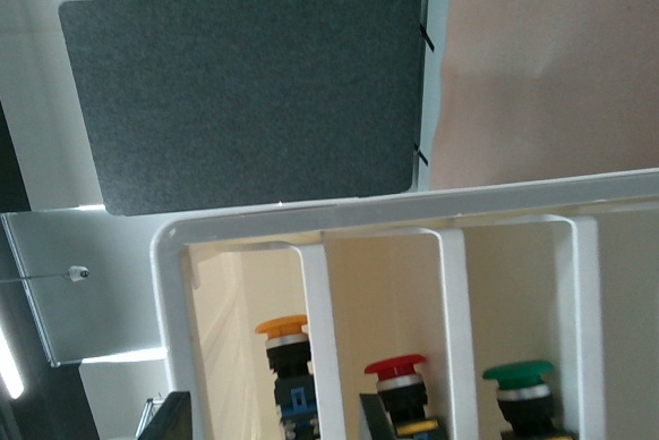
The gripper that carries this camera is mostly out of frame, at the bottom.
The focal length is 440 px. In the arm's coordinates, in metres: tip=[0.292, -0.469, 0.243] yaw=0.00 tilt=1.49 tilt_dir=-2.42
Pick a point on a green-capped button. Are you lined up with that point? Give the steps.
Green-capped button: at (523, 395)
Where the gripper would land if it went straight down: right of the image
Gap right in the image ≈ -0.030 m
Gap up in the image ≈ -0.067 m
Image right, in the arm's axes = (cos(yaw), sin(yaw)) = (cos(0.00), sin(0.00)) = (1.000, 0.000)
Image up, in the arm's axes = (-sin(yaw), cos(yaw)) = (0.000, 1.000)
Move = gap right × image right + gap up × image up = -0.030 × (1.000, 0.000) + (-0.067) × (0.000, 1.000) = (-0.030, -0.067) m
New position = tip + move = (0.292, -0.469) + (-0.030, -0.067) = (0.262, -0.536) m
Length of the move = √((-0.030)² + (-0.067)²) = 0.073 m
Lined up (within 0.02 m)? 0.073 ≥ 0.02, so no
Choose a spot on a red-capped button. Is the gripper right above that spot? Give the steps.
Red-capped button: at (398, 382)
Where the gripper would land if it went straight down: right of the image
Gap right in the image ≈ -0.052 m
Gap up in the image ≈ -0.078 m
Image right, in the arm's axes = (cos(yaw), sin(yaw)) = (cos(0.00), sin(0.00)) = (1.000, 0.000)
Image up, in the arm's axes = (-sin(yaw), cos(yaw)) = (0.000, 1.000)
Move = gap right × image right + gap up × image up = -0.052 × (1.000, 0.000) + (-0.078) × (0.000, 1.000) = (-0.052, -0.078) m
New position = tip + move = (0.292, -0.469) + (-0.052, -0.078) = (0.240, -0.547) m
Length of the move = √((-0.052)² + (-0.078)²) = 0.094 m
Lined up (within 0.02 m)? 0.094 ≥ 0.02, so no
